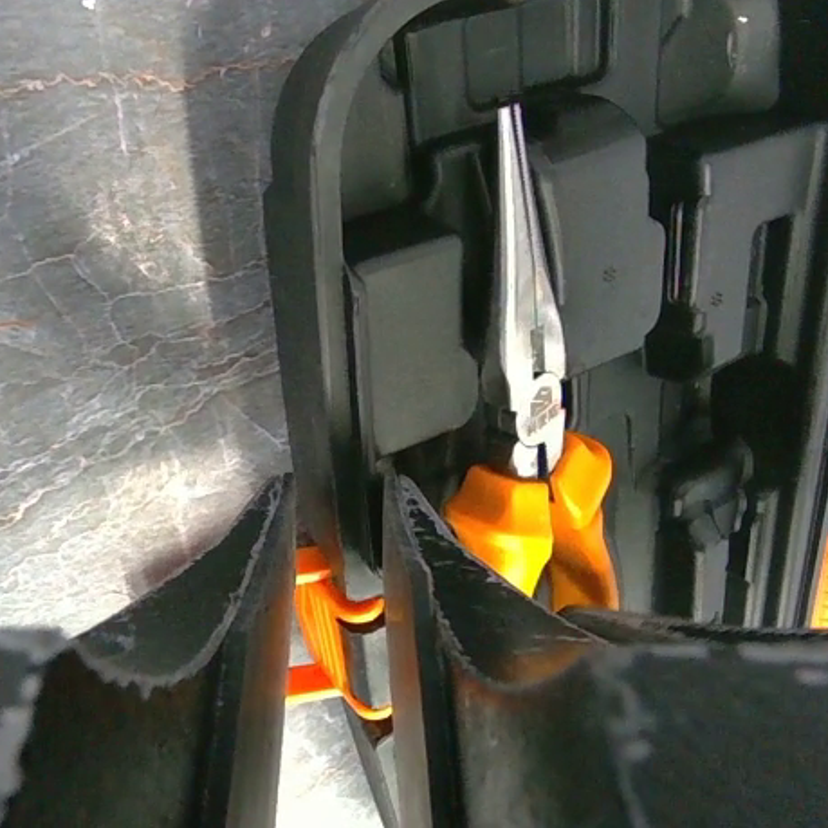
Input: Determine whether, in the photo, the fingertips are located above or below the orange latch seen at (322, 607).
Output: Above.
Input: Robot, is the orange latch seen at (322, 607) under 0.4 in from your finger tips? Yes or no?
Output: No.
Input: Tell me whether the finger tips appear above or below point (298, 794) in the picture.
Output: Above.
